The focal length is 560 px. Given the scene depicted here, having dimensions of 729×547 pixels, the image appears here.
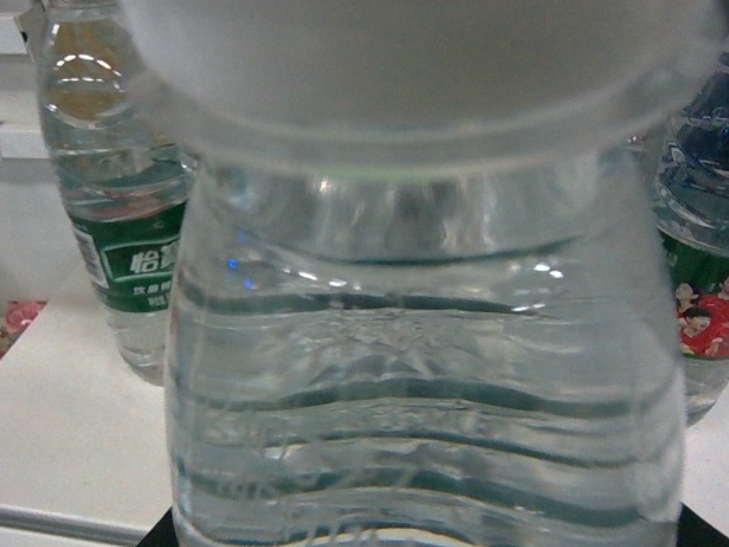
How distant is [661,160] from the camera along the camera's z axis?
0.21m

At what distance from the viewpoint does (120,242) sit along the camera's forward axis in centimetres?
24.0

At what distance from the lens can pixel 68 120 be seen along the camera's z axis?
0.708 ft

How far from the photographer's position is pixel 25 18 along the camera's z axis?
0.43 meters

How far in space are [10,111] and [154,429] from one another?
383 mm

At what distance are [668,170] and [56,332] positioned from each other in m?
0.35

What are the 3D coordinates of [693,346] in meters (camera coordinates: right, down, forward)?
(0.139, 0.031, 0.239)

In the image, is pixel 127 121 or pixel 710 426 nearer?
pixel 127 121

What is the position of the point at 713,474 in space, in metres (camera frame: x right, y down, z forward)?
(0.170, 0.098, 0.278)

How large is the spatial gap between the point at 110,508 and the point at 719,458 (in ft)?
0.98

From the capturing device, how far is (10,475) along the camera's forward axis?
269mm

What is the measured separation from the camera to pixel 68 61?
207 mm

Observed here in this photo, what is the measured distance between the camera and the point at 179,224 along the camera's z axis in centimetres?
24.8

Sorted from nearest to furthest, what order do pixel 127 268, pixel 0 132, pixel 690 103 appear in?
pixel 690 103 < pixel 127 268 < pixel 0 132

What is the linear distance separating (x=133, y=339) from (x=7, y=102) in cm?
35.5

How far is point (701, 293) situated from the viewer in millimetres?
223

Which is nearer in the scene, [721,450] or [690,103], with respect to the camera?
[690,103]
